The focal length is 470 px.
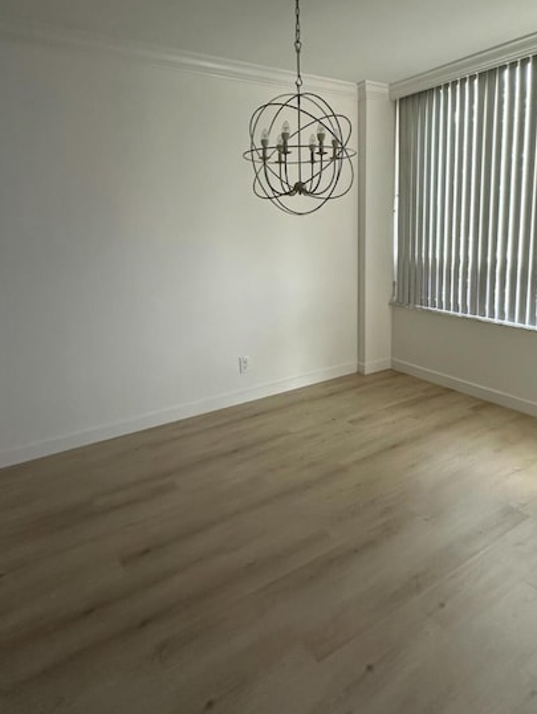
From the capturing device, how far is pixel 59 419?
3.17 m

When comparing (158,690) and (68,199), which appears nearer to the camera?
(158,690)

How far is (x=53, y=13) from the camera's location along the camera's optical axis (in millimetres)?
2401

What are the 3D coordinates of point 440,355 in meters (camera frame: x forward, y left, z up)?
(4.03, -1.50, 0.04)

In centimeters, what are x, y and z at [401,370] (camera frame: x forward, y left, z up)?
(444, -127, -9)

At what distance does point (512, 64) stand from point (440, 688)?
3.58 m

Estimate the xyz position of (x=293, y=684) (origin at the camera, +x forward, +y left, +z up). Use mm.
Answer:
(1638, -87, -1013)

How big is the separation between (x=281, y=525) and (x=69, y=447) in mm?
1612

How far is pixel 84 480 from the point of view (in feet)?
9.42

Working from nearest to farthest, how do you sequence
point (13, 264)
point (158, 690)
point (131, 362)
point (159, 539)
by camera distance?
point (158, 690)
point (159, 539)
point (13, 264)
point (131, 362)

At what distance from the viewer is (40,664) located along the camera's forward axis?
1765 millimetres

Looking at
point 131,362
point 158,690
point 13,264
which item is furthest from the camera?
point 131,362

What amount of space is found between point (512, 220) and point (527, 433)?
150 centimetres

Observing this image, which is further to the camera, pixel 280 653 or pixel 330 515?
pixel 330 515

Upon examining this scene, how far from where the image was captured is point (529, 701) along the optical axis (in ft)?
5.04

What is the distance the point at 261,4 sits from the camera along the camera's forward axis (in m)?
2.25

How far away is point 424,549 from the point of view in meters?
2.18

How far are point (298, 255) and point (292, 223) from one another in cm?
27

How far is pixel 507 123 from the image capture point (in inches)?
122

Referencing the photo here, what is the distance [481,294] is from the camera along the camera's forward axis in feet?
11.7

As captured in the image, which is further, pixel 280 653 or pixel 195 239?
pixel 195 239

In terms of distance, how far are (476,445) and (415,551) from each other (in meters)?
1.14

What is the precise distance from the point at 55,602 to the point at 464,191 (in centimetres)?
360
